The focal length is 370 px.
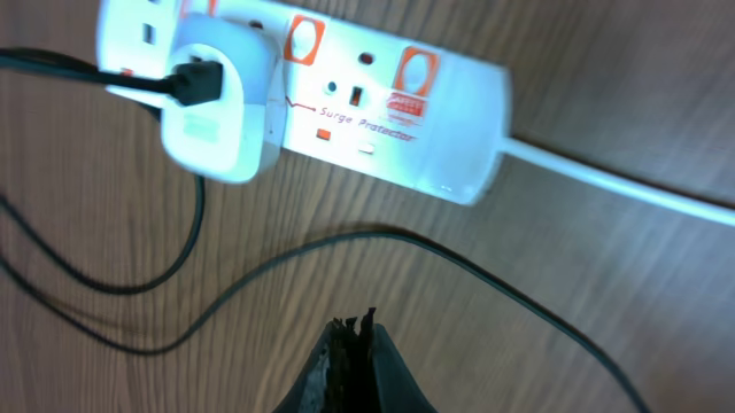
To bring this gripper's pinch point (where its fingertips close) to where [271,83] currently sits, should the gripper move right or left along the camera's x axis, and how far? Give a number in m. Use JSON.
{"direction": "left", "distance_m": 0.039}

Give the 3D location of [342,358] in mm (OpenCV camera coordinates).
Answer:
(-4, 30, 73)

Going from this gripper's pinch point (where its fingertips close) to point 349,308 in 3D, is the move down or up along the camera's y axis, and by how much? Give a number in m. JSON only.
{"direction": "down", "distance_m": 0.033}

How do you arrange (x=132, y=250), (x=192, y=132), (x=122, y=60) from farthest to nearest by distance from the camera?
(x=132, y=250), (x=122, y=60), (x=192, y=132)

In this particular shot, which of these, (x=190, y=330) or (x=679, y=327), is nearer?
(x=679, y=327)

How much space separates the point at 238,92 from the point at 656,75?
7.43 inches

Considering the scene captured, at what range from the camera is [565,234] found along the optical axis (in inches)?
8.04

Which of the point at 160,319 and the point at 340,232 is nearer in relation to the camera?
the point at 340,232

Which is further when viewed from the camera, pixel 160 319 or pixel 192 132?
pixel 160 319

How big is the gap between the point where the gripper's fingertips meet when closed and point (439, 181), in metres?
0.104

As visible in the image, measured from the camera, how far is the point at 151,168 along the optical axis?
0.239 metres

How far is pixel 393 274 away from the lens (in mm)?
232

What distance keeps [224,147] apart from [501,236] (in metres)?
0.154

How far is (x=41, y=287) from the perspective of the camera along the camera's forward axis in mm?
296

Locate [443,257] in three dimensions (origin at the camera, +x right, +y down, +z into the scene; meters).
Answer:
(0.047, 0.031, 0.222)

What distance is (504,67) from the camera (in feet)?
0.597

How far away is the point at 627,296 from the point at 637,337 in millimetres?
30

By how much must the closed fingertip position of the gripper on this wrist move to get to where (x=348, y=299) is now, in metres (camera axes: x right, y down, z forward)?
(-0.010, 0.028, 0.150)

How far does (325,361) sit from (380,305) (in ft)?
0.575

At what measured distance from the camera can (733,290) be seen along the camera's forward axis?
0.198 meters

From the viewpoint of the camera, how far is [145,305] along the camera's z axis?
28.1 cm

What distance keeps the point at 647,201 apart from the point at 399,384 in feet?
0.632

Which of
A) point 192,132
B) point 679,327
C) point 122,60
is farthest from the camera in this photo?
point 679,327

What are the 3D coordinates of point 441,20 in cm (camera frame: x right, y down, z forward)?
(3.7, -9.0, 18.0)

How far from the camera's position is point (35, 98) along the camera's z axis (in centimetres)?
23.8

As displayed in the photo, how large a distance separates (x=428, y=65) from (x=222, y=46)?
3.44 inches

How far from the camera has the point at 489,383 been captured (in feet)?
0.812
